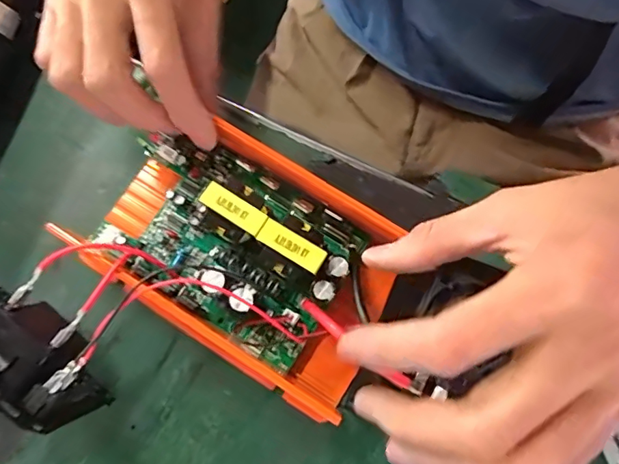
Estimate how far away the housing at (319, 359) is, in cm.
25.2
